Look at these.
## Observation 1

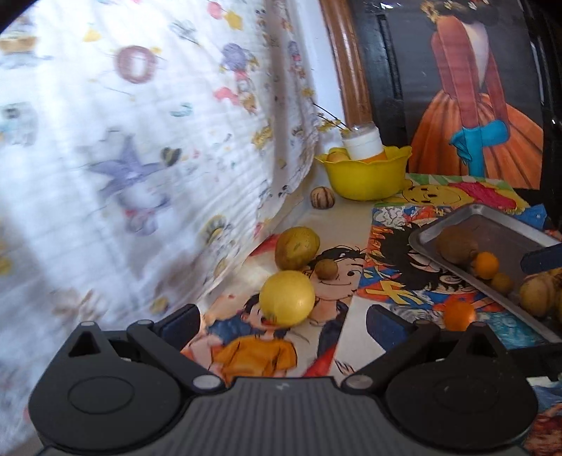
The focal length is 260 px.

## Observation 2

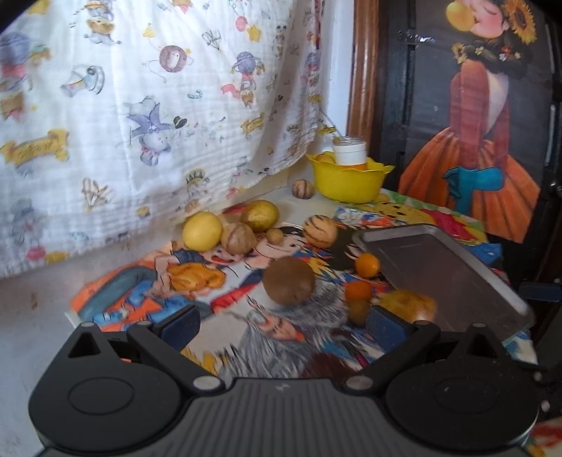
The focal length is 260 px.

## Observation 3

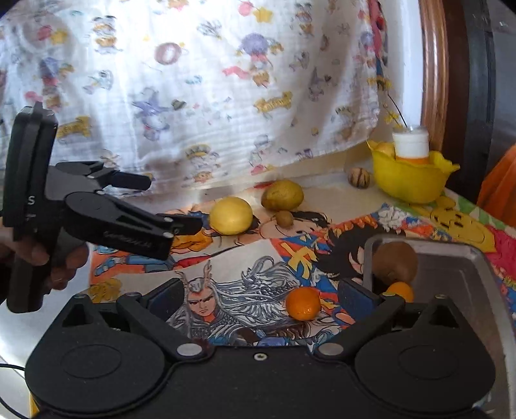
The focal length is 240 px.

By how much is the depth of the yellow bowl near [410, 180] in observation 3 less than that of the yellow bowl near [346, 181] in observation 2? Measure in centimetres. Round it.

17 centimeters.

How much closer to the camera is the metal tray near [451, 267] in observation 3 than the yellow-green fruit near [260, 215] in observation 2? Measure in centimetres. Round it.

17 centimeters.

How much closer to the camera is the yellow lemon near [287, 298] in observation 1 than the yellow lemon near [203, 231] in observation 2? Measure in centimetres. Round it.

11 centimeters.

